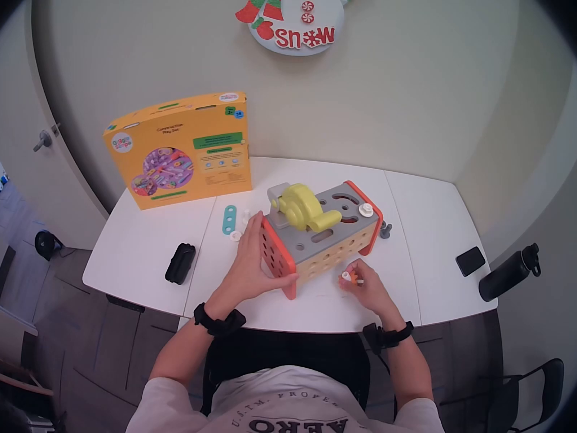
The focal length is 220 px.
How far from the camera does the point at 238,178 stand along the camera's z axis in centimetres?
65.7

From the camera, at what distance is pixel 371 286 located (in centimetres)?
42.1

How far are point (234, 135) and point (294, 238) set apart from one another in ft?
1.040

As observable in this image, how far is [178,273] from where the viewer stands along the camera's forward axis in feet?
1.676

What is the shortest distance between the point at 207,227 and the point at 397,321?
546mm

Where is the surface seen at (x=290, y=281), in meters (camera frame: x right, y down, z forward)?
(0.004, 0.116, 0.387)

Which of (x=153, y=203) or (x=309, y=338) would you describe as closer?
(x=309, y=338)

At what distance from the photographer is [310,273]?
455mm

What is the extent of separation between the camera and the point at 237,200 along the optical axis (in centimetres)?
68.9

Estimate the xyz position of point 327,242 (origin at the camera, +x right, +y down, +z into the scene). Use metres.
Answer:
(0.075, 0.051, 0.427)

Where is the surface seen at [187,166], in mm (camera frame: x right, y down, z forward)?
(-283, -142, 571)

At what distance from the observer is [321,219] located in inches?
10.78

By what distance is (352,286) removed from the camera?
46.1 centimetres

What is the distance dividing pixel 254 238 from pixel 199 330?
0.646 feet

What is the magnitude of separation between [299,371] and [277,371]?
0.177ft

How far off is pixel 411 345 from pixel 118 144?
837mm

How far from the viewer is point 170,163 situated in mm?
548

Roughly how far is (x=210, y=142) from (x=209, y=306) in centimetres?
40.5

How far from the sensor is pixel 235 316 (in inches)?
15.89
